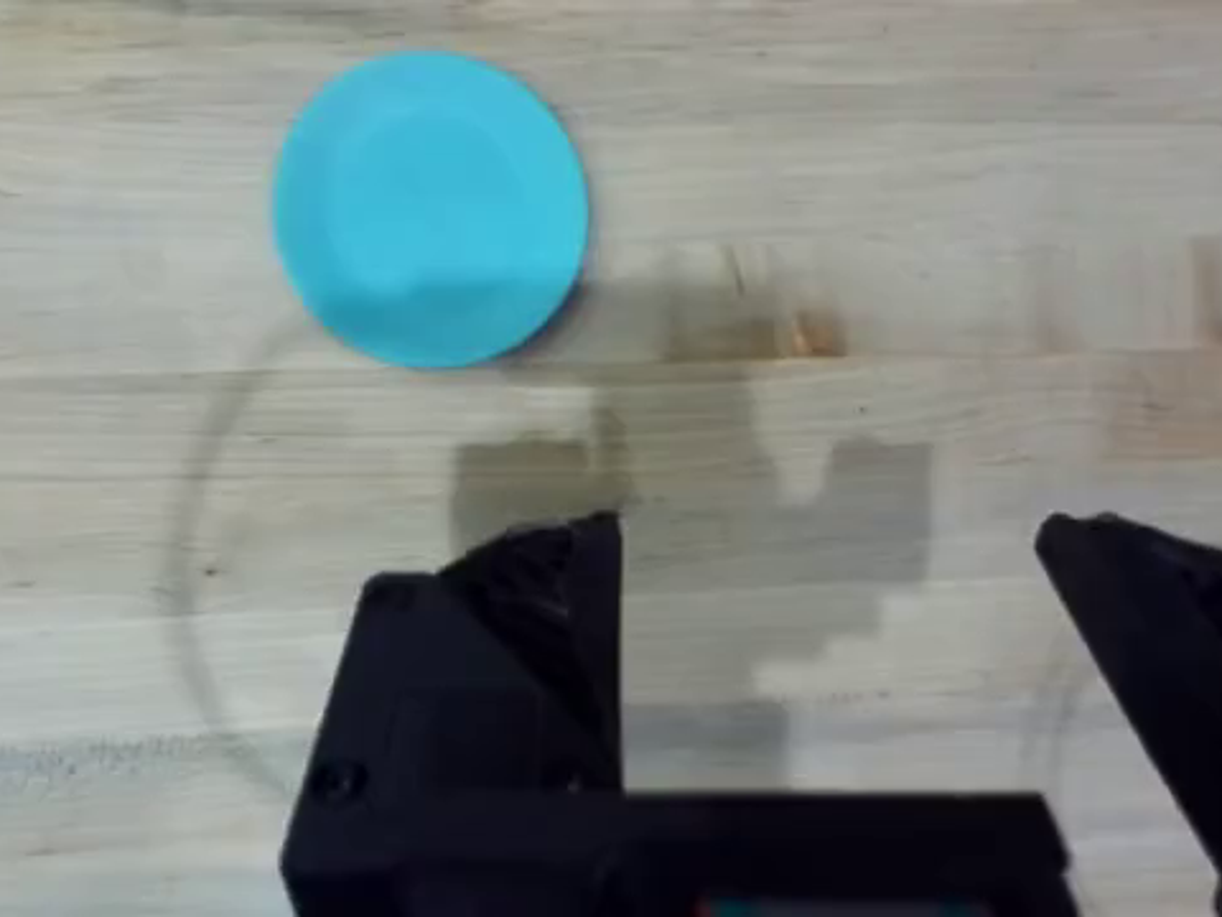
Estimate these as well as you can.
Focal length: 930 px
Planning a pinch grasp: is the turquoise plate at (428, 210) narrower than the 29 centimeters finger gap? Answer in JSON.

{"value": true}

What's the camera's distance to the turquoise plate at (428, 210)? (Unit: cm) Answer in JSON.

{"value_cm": 34.7}

